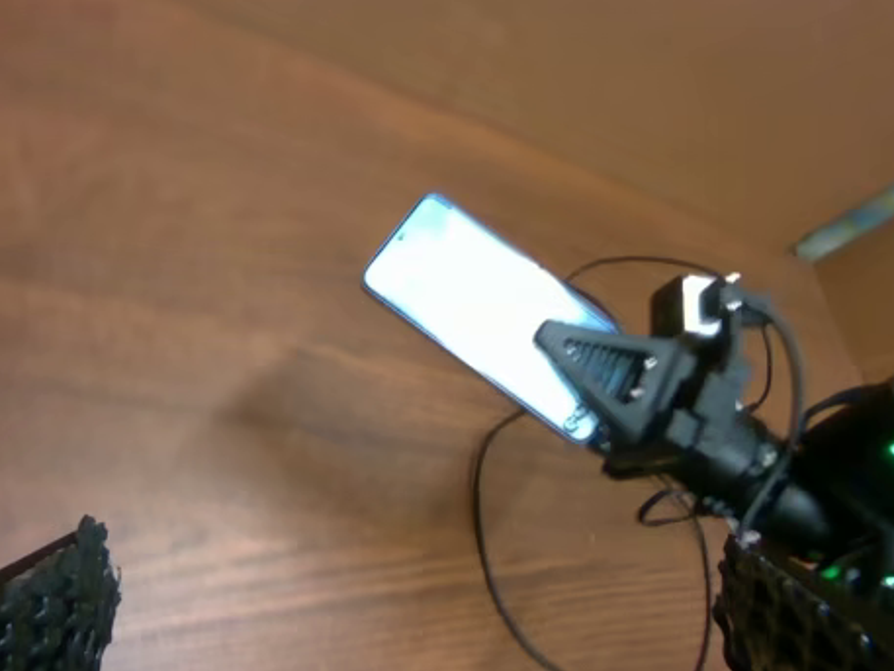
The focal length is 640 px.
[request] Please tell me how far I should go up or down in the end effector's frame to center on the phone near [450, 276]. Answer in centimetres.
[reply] Down: 5.4 centimetres.
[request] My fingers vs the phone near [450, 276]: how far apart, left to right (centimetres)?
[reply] Right: 1.5 centimetres.
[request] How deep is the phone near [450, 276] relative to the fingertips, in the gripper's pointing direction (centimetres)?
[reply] 27.2 centimetres.
